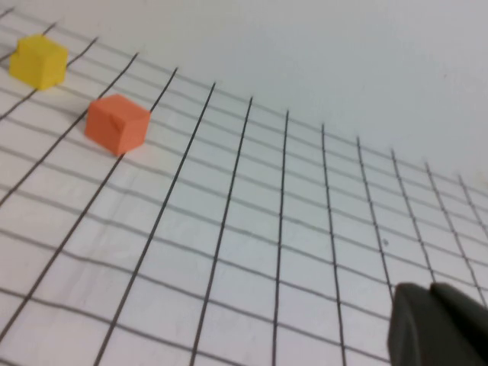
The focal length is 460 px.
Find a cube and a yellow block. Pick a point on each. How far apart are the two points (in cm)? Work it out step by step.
Cube: at (117, 123), depth ~ 31.5 cm
Yellow block: at (38, 62), depth ~ 34.2 cm
Difference across the image ~ 8.1 cm
Depth difference = 34.2 - 31.5 = 2.7 cm
Straight-line distance = sqrt(difference across the image**2 + depth difference**2) = sqrt(8.1**2 + 2.7**2) = 8.5 cm
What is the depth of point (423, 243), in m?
0.385
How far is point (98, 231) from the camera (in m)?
0.269
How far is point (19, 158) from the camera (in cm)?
29.1
